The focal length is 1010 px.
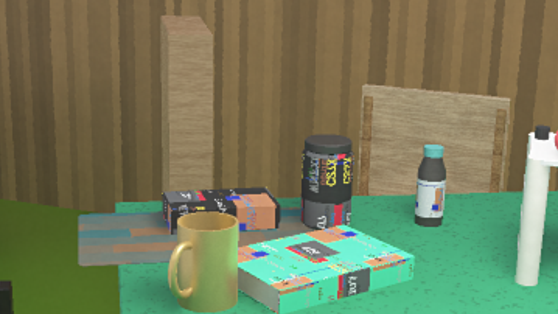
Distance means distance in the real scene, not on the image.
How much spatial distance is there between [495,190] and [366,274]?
5.349 feet

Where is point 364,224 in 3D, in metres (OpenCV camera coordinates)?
(0.131, 0.103, 1.541)

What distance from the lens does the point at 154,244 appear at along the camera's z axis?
4.695 feet

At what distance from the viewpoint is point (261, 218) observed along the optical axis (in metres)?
1.50

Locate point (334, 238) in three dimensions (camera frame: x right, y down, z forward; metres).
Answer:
(0.077, 0.112, 1.380)

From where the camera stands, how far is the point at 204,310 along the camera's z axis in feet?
3.97

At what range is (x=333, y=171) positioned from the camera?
58.13 inches

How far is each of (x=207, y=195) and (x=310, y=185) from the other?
0.529 feet

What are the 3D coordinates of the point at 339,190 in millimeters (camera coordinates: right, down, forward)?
(89, 49, 1488)

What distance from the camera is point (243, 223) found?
1494mm

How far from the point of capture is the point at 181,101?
102.39 inches

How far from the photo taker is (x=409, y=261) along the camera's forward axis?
4.323 feet

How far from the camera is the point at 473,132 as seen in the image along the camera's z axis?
282.3 cm

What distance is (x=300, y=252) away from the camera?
1324 millimetres

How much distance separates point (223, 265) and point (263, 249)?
13.9 centimetres
